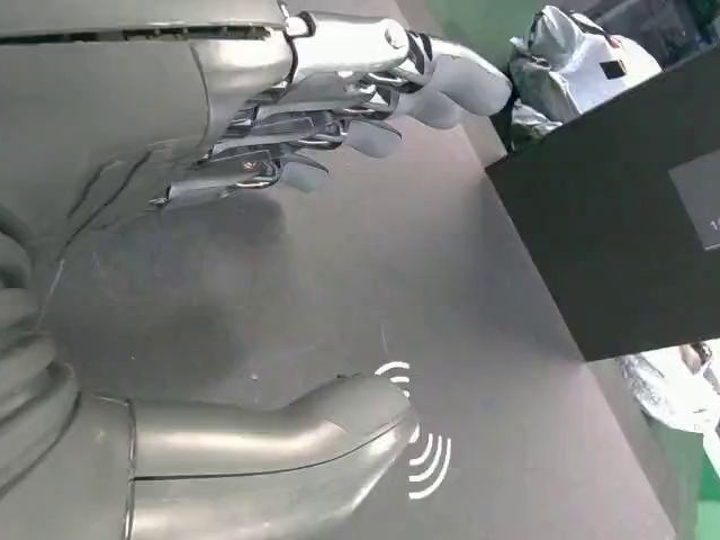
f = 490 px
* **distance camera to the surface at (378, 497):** 7.6 inches.
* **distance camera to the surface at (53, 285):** 5.4 inches.
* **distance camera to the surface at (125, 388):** 5.6 inches.
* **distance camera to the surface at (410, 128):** 11.5 inches.
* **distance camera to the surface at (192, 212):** 6.8 inches.
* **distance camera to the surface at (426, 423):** 8.9 inches.
